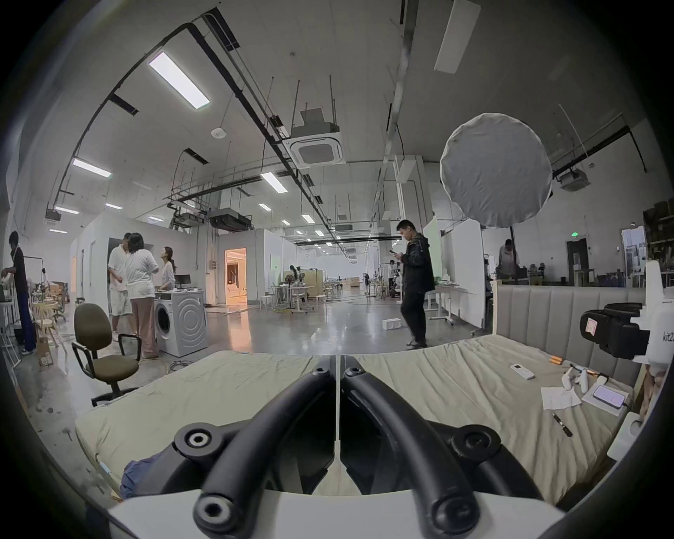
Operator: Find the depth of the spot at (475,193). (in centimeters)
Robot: 113.1 centimeters
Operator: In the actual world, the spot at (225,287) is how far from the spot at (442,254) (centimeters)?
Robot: 736.1 centimeters
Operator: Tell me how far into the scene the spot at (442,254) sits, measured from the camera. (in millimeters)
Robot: 4144 millimeters
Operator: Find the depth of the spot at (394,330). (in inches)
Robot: 129.6 inches
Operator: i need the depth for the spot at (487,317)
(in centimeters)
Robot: 245.1 centimeters
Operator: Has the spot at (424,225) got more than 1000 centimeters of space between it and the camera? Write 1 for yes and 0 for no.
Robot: 0
